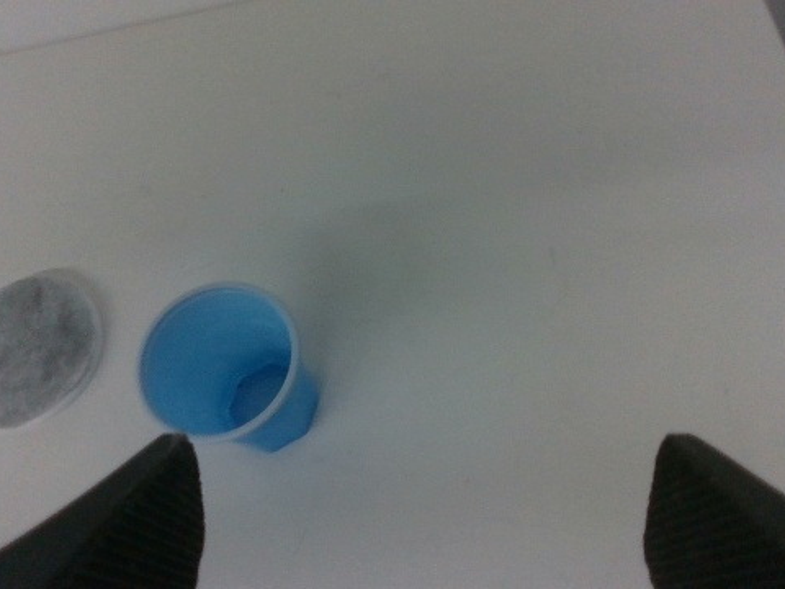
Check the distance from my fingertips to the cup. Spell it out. Twenty-six centimetres
